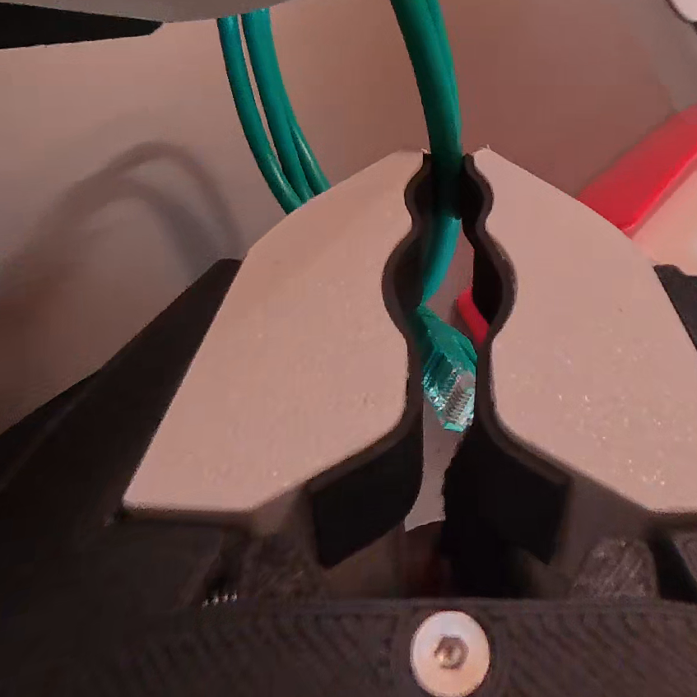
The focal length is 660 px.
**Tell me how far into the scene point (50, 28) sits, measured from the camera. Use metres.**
0.117

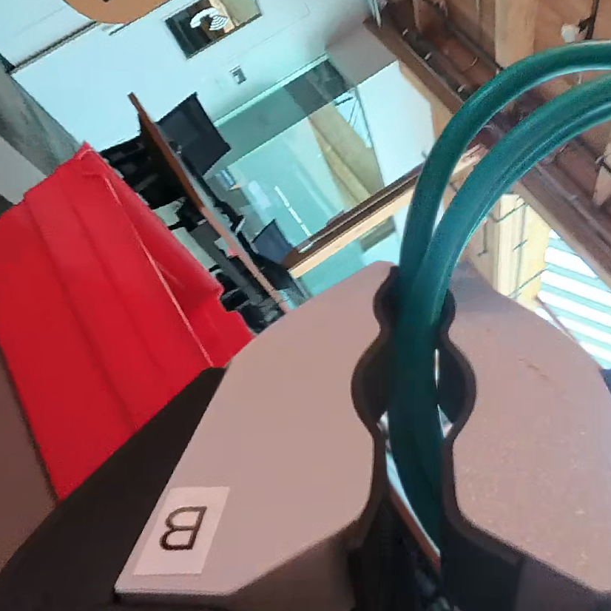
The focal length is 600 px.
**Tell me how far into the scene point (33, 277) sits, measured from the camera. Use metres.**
0.396

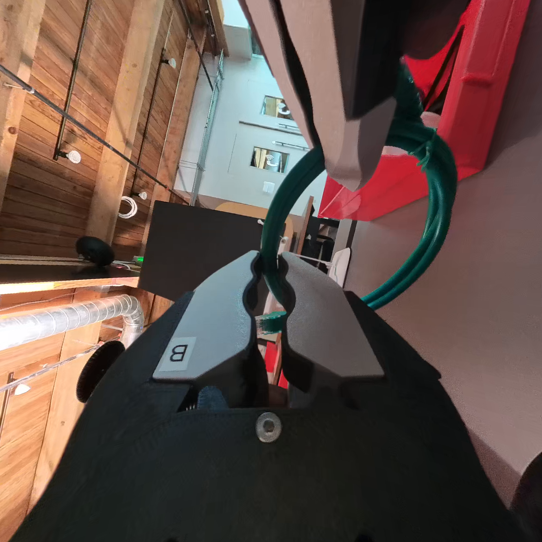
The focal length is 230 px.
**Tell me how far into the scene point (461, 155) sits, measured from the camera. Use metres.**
0.186

